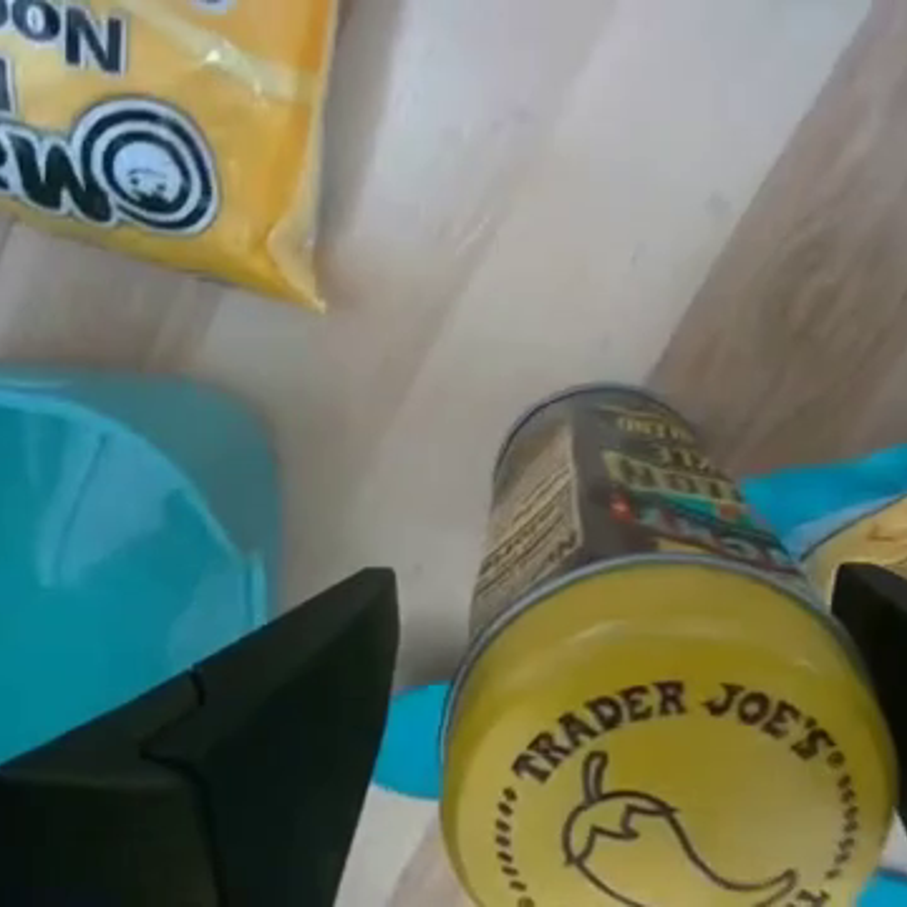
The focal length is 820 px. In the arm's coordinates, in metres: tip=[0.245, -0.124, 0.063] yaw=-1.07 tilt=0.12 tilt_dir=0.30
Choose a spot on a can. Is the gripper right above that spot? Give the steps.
Can: at (668, 759)
Going straight down, the gripper lands at: (630, 603)
Gap right in the picture: about 0.000 m
Gap up in the picture: about -0.001 m
Picture right, in the arm's axes = (cos(yaw), sin(yaw)) = (cos(-1.07), sin(-1.07)) = (0.480, -0.877)
Picture up, in the arm's axes = (-sin(yaw), cos(yaw)) = (0.877, 0.480)
Move = gap right * picture right + gap up * picture up = 0.000 * (0.480, -0.877) + (-0.001) * (0.877, 0.480) = (-0.001, 0.000) m
Goal = tip + move = (0.245, -0.124) + (-0.001, 0.000) = (0.244, -0.124) m
Distance to move = sqrt((-0.001)^2 + 0.000^2) = 0.001 m
Lined up (within 0.02 m)? 0.001 < 0.02, so yes
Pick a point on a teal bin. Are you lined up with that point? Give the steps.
Teal bin: at (13, 525)
Going straight down, the gripper lands at: (630, 603)
Gap right in the picture: about -0.129 m
Gap up in the picture: about -0.011 m (measured in the arm's xy plane; from this camera angle, the point appears above the landing spot)
Picture right, in the arm's axes = (cos(yaw), sin(yaw)) = (cos(-1.07), sin(-1.07)) = (0.480, -0.877)
Picture up, in the arm's axes = (-sin(yaw), cos(yaw)) = (0.877, 0.480)
Move = gap right * picture right + gap up * picture up = -0.129 * (0.480, -0.877) + (-0.011) * (0.877, 0.480) = (-0.072, 0.108) m
Goal = tip + move = (0.245, -0.124) + (-0.072, 0.108) = (0.173, -0.016) m
Distance to move = sqrt((-0.072)^2 + 0.108^2) = 0.130 m
Lined up (within 0.02 m)? 0.130 >= 0.02, so no
